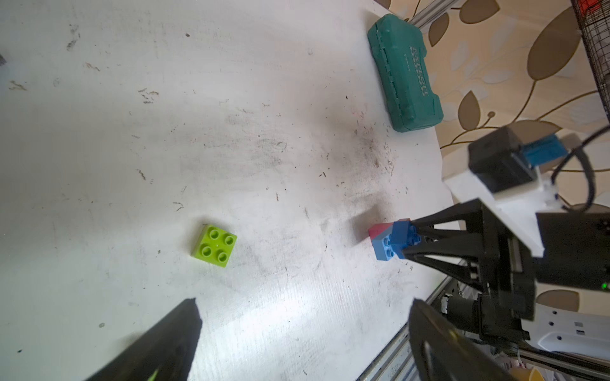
Question: Please report the distance between the lens and the spot at (280, 346). Answer in cm.
Answer: 25.2

Question: Please report the distance between the lens and the spot at (368, 257). Answer in cm.
Answer: 37.4

Question: Please report the distance between the lens and the spot at (170, 297). Answer in cm.
Answer: 19.8

Question: Please report the distance between the lens and the spot at (236, 182). Answer in cm.
Answer: 25.5

Question: Please report the distance between the lens and the spot at (82, 173). Answer in cm.
Answer: 17.7

Question: Please report the distance between the lens and the spot at (353, 285). Answer in cm.
Answer: 34.1

